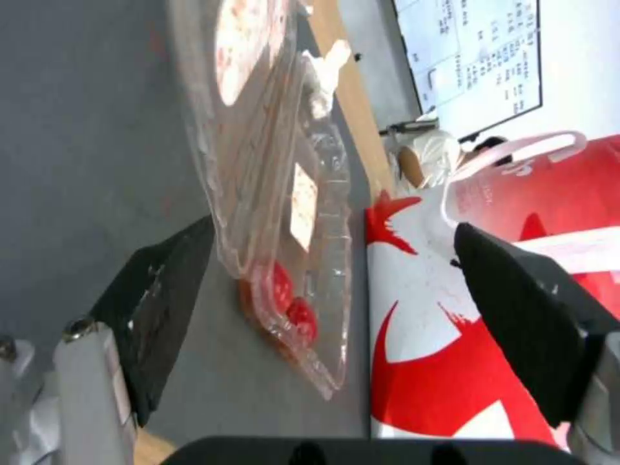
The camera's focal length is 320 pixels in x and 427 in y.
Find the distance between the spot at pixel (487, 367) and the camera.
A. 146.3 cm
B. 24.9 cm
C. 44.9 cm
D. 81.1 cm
B
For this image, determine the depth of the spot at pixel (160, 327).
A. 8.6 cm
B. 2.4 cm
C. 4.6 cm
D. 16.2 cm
A
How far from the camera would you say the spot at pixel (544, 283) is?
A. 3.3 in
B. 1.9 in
A
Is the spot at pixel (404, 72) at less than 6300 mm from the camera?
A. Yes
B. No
A
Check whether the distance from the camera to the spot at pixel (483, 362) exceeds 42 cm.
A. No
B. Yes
A
